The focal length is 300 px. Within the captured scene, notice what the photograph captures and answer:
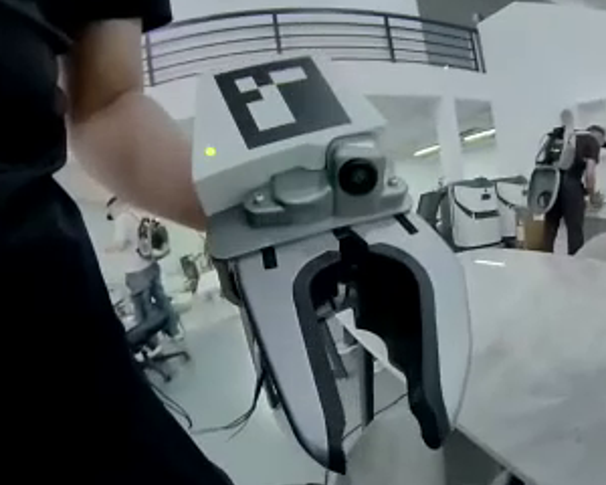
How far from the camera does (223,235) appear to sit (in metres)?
0.158

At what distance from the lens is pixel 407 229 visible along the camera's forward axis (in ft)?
0.514

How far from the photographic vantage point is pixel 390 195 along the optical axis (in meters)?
0.154

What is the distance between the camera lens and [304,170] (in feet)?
0.499

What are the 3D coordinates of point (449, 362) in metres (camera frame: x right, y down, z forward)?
(0.060, 0.048, 0.109)

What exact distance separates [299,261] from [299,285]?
13 millimetres

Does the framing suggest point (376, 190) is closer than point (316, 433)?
No

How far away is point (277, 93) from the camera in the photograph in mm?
160

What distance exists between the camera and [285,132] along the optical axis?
0.148 meters

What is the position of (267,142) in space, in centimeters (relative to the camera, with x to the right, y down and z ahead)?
(-1.6, -4.5, 14.6)

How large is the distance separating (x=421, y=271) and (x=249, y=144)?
0.098 meters

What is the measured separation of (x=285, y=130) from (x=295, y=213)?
0.038 m

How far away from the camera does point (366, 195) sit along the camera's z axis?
150 millimetres

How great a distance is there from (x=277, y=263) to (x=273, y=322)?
0.030m

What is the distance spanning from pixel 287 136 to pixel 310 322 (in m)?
0.084

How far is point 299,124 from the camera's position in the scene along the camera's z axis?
15.0 cm

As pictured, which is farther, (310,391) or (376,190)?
(376,190)

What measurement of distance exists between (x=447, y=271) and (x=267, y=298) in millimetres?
86

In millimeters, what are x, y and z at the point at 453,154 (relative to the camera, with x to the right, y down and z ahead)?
(2150, -1428, 4351)

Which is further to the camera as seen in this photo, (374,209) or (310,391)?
(374,209)

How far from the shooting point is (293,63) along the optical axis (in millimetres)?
172
